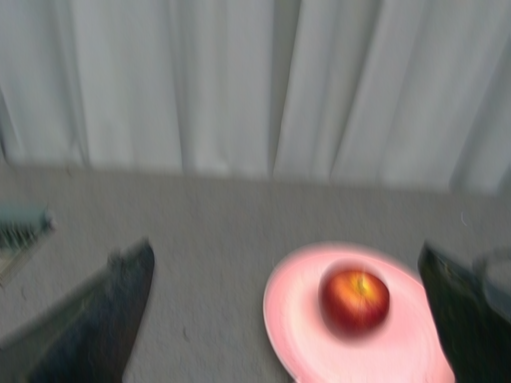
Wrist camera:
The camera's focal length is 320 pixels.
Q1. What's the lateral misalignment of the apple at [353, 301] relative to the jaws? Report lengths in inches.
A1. right 3.8

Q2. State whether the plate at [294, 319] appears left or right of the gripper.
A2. right

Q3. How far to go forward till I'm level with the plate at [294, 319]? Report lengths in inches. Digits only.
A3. 7.3

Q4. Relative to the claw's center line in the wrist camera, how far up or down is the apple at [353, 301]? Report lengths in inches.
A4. down 8.0

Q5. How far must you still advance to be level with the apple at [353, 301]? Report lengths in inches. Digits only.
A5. 6.3

